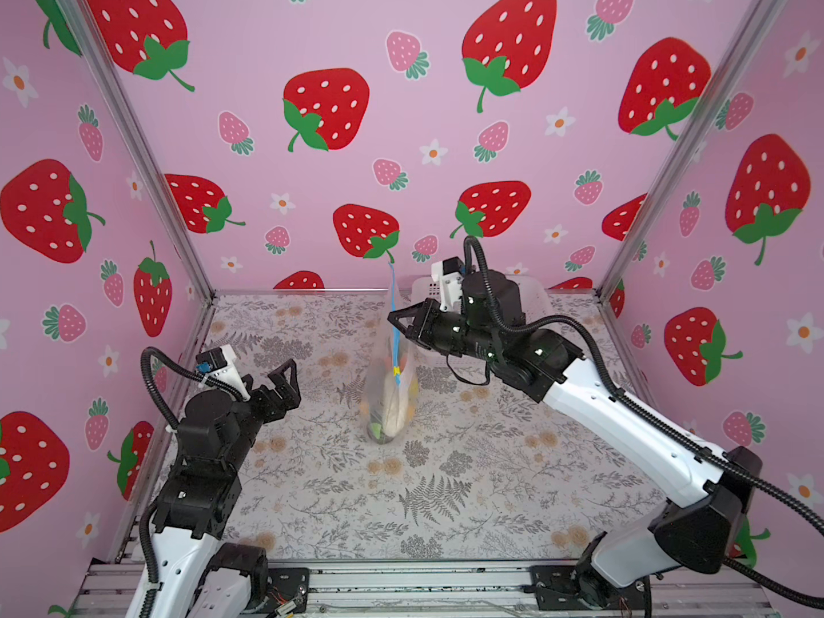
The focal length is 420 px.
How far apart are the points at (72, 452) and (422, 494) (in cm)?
65.5
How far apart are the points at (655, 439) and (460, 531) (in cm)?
49.1
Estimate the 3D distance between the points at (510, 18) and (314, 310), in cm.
79.9
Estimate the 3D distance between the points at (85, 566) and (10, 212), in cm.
63.7
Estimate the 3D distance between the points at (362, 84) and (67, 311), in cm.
70.4
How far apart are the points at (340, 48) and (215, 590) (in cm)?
96.0
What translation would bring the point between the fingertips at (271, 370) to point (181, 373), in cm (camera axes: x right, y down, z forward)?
-8.2, -0.9, -15.6
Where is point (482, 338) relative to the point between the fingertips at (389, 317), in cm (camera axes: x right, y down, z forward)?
12.5, 3.4, -13.1
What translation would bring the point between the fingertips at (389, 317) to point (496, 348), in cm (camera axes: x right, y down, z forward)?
13.7, 4.6, -15.7
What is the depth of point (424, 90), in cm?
85.9
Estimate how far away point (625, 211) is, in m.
1.076
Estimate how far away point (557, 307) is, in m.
1.210
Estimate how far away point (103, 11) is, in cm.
74.9
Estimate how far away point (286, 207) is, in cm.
106.9
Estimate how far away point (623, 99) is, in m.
0.872
